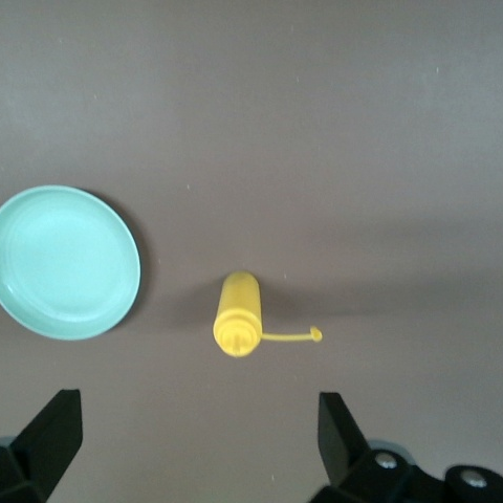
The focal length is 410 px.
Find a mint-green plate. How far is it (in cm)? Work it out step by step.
Location: (61, 256)
Edges: (3, 204), (120, 320)
Size in the image = sqrt((120 - 3)^2 + (320 - 204)^2) = 165 px
True size ≈ 20.0 cm
Depth = focal length * true size / size in the image = 410 * 20.0 / 165 = 49.7 cm
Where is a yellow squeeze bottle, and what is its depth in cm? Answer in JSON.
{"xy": [238, 325], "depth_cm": 38.2}
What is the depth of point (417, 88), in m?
0.461
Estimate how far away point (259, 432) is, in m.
0.581
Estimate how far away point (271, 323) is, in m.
0.538
